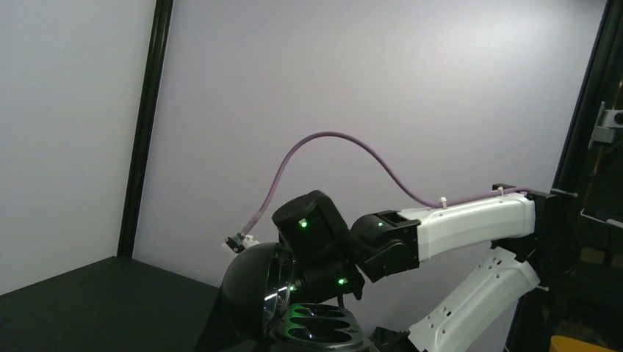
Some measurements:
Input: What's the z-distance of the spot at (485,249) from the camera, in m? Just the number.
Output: 0.703
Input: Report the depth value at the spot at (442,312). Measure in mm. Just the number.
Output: 453
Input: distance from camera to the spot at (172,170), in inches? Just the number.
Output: 33.5
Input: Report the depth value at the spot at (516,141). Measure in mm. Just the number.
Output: 673
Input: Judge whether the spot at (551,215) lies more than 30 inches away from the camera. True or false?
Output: False
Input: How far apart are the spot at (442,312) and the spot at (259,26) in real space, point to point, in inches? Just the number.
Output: 28.3
